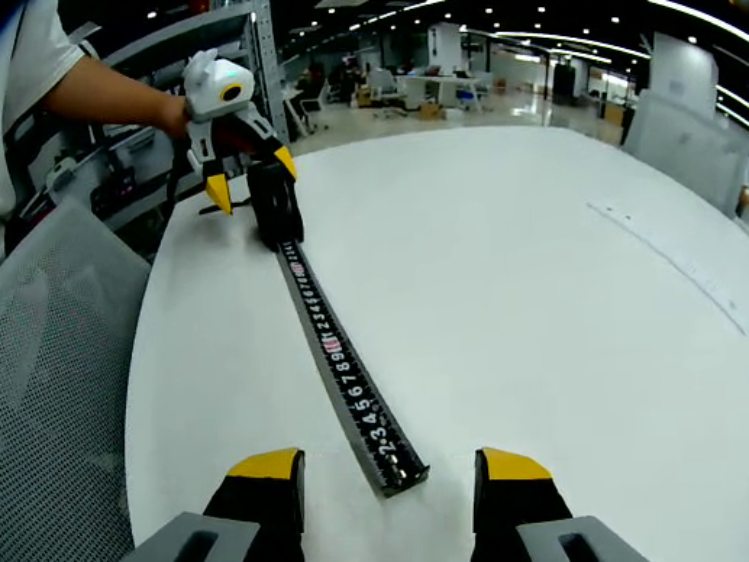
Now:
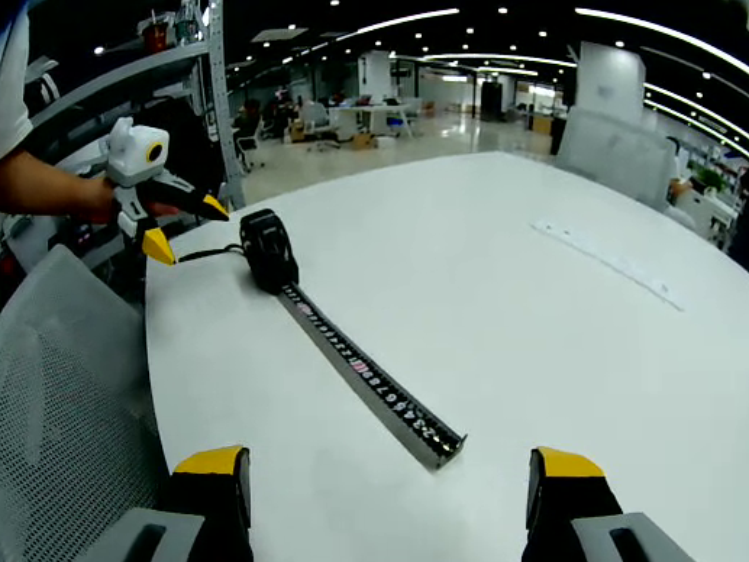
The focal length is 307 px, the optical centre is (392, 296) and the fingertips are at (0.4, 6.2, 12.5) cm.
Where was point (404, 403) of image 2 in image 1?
[369, 402]
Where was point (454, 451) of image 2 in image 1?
[412, 480]
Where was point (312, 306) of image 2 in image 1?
[306, 267]
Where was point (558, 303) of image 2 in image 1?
[604, 300]
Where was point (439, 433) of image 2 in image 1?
[400, 453]
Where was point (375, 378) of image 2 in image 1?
[345, 363]
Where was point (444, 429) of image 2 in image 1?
[407, 449]
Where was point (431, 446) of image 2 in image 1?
[381, 468]
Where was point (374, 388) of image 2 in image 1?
[338, 376]
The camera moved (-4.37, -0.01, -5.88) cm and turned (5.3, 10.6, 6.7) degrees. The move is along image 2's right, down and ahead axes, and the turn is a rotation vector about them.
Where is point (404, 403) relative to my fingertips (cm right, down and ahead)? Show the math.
Match in image 1: (369, 402)
Lens distortion: small
Without the rotation = (369, 402) rotated by (-5.3, -10.6, -6.7) degrees = (324, 444)
Shift in x = 324 - 404 = -80 px
Pixels from centre = 324 - 392 = -68 px
Depth = (focal length * move right - pixels from centre * move ahead) / shift = (307 * (-4.37) - (-68) * (-5.88)) / (-80) = (-1341.59 - 399.84) / (-80) = -1741.43 / (-80) = 21.8 cm
Right of the camera: about 0.9 cm
Down from the camera: about 7.9 cm
Offset = (right, down, depth) - fingertips = (0.9, 7.9, 21.8) - (0.4, 6.2, 12.5) = (0.5, 1.7, 9.3) cm
Would closing now pinch that exact spot? no
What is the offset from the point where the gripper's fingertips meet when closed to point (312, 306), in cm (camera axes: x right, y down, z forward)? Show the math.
Match in image 1: (306, 267)
Lens distortion: small
Without the rotation = (306, 267) rotated by (-5.3, -10.6, -6.7) degrees = (240, 309)
Shift in x = 240 - 312 = -72 px
Pixels from centre = 240 - 392 = -152 px
Depth = (focal length * move right - pixels from centre * move ahead) / shift = (307 * (-4.37) - (-152) * (-5.88)) / (-72) = (-1341.59 - 893.76) / (-72) = -2235.35 / (-72) = 31.0 cm
Right of the camera: about -8.3 cm
Down from the camera: about 1.0 cm
Offset = (right, down, depth) - fingertips = (-8.3, 1.0, 31.0) - (0.4, 6.2, 12.5) = (-8.7, -5.2, 18.5) cm
Would closing now pinch that exact spot? no
